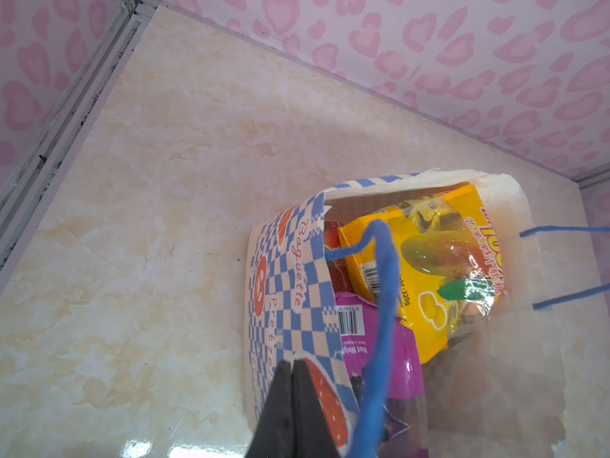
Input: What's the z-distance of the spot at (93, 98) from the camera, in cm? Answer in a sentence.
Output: The camera is separated from the spot at (93, 98) by 40.1 cm.
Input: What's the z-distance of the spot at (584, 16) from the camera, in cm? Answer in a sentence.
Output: The camera is separated from the spot at (584, 16) by 45.4 cm.
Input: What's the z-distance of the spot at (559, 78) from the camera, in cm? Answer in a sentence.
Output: The camera is separated from the spot at (559, 78) by 54.6 cm.
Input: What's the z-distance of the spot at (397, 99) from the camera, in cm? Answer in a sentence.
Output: The camera is separated from the spot at (397, 99) by 63.2 cm.
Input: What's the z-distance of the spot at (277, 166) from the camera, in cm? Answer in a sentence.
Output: The camera is separated from the spot at (277, 166) by 46.0 cm.
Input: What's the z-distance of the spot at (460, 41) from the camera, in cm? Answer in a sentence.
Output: The camera is separated from the spot at (460, 41) by 50.8 cm.
